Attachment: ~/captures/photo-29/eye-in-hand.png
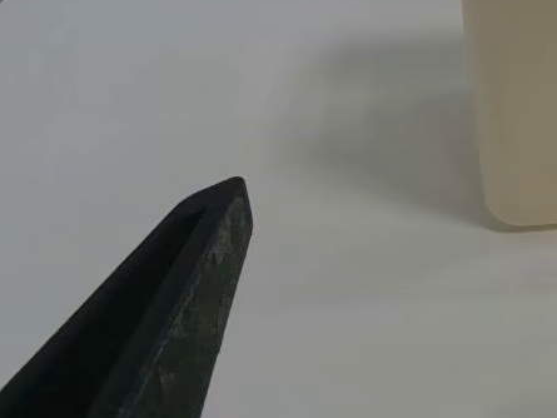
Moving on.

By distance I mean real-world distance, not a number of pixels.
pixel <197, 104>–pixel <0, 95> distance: 3.9 inches
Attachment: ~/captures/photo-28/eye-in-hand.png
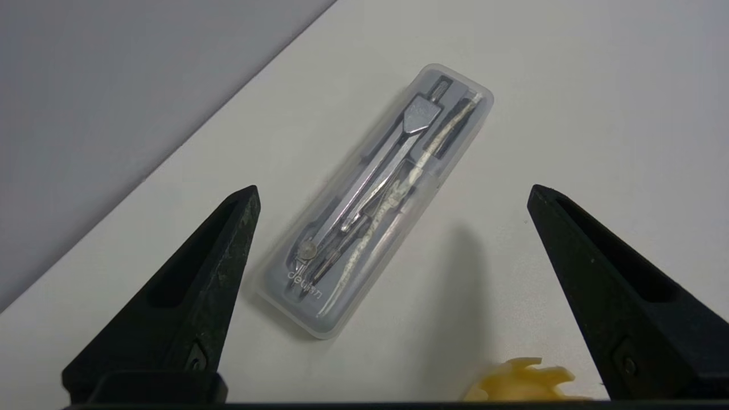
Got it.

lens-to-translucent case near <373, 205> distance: 6.3 inches
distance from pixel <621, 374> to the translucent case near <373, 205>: 4.1 inches
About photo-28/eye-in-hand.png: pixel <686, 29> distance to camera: 8.7 inches
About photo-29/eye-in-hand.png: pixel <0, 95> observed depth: 16.0 inches
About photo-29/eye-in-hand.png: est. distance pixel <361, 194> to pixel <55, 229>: 4.4 inches
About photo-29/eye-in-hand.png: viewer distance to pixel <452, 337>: 9.2 inches
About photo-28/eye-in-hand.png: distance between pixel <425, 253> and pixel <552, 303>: 2.2 inches
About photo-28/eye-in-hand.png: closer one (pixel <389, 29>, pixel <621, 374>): pixel <621, 374>
